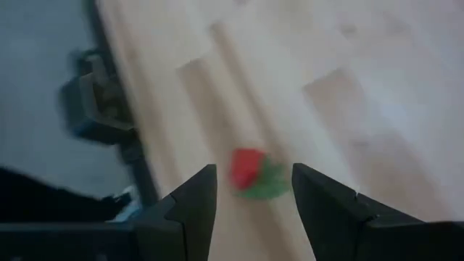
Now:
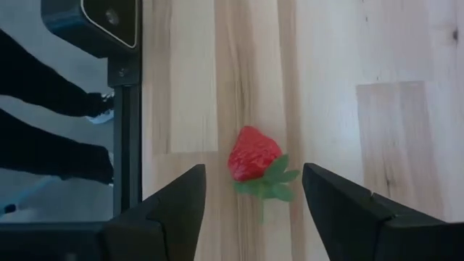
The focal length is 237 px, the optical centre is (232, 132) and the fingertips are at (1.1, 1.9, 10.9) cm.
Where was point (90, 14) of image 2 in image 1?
[97, 116]
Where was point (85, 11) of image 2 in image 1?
[93, 114]
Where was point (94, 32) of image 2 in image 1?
[102, 127]
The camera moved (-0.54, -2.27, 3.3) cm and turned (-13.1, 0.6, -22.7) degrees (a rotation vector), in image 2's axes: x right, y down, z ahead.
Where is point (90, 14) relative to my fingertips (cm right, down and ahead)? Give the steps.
Match in image 1: (97, 116)
Lens distortion: small
Without the rotation = (97, 116) rotated by (13.1, -0.6, 22.7) degrees = (113, 4)
Parallax in x = 113 − 90 = 23 px
Pixels from centre = 113 − 232 = -119 px
Depth = (focal length × move right − pixels from centre × move ahead) / parallax = (237 × (-0.54) − (-119) × 3.3) / 23 = (-127.98 − (-392.7)) / 23 = 264.72 / 23 = 11.5 cm
Right of the camera = (x − centre x) × depth / focal length = (90 − 232) × 11.5 / 237 = -6.9 cm
Down from the camera = (y − centre y) × depth / focal length = (14 − 132) × 11.5 / 237 = -5.7 cm
Offset = (right, down, depth) − fingertips = (-6.9, -5.7, 11.5) − (1.1, 1.9, 10.9) = (-8.0, -7.6, 0.6) cm
Would closing now pinch that exact spot? no
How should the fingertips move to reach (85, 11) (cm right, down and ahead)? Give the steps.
Match in image 1: (93, 114)
Lens distortion: small
Without the rotation = (93, 114) rotated by (13.1, -0.6, 22.7) degrees = (110, 0)
Parallax in x = 110 − 85 = 25 px
Pixels from centre = 110 − 232 = -122 px
Depth = (focal length × move right − pixels from centre × move ahead) / parallax = (237 × (-0.54) − (-122) × 3.3) / 25 = (-127.98 − (-402.6)) / 25 = 274.62 / 25 = 11.0 cm
Right of the camera ≈ -7.0 cm
Down from the camera ≈ -5.7 cm
Offset = (right, down, depth) − fingertips = (-7.0, -5.7, 11.0) − (1.1, 1.9, 10.9) = (-8.1, -7.6, 0.1) cm
Would closing now pinch that exact spot? no
